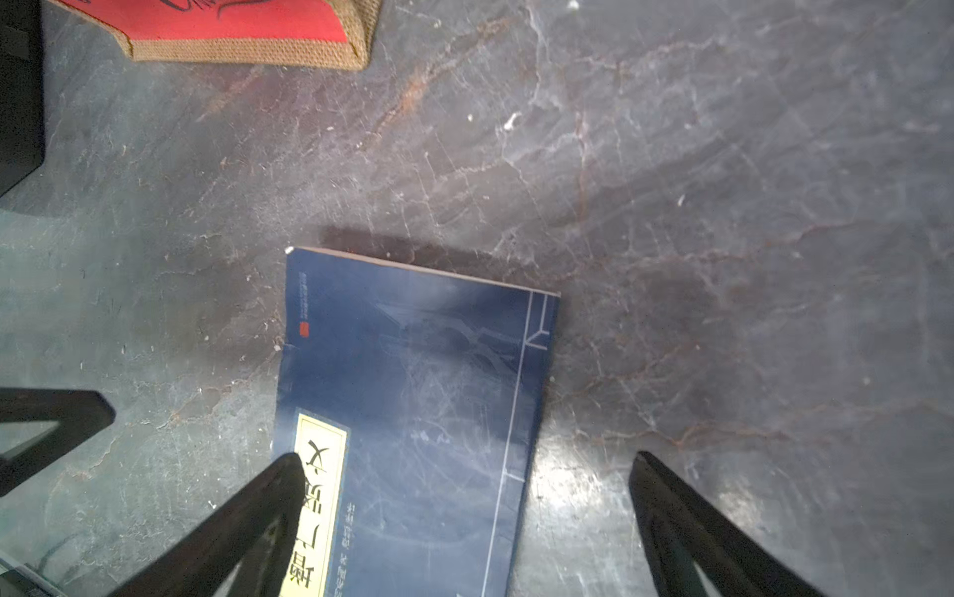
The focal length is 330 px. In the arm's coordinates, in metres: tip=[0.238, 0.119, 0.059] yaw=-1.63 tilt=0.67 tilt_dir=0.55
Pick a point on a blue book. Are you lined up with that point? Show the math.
Blue book: pixel (415, 359)
Going straight down, the gripper lands at: (512, 435)
Gap right in the image ≈ -0.043 m
Gap up in the image ≈ 0.026 m
Image right, in the arm's axes = (cos(yaw), sin(yaw)) = (cos(-1.63), sin(-1.63)) = (-0.059, -0.998)
Image up, in the arm's axes = (-sin(yaw), cos(yaw)) = (0.998, -0.059)
Move = gap right · image right + gap up · image up = -0.043 · (-0.059, -0.998) + 0.026 · (0.998, -0.059) = (0.028, 0.041) m
Goal = tip + move = (0.238, 0.119) + (0.028, 0.041) = (0.266, 0.160) m
Length of the move = √(0.028² + 0.041²) = 0.050 m
Lined up (within 0.02 m)? 0.050 ≥ 0.02, so no
